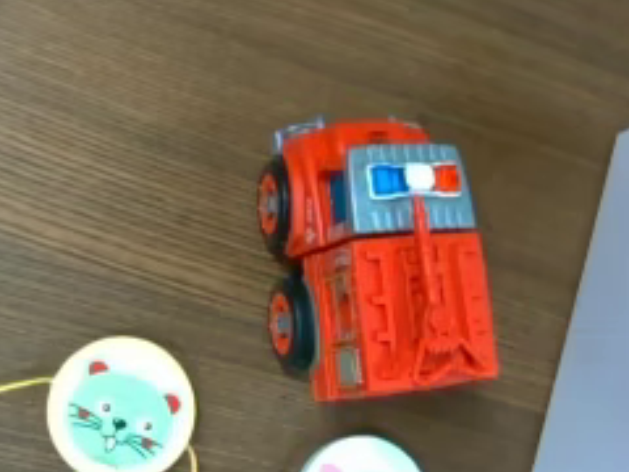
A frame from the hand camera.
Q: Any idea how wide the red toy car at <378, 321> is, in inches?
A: around 2.6 inches
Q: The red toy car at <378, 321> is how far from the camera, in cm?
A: around 25.5 centimeters
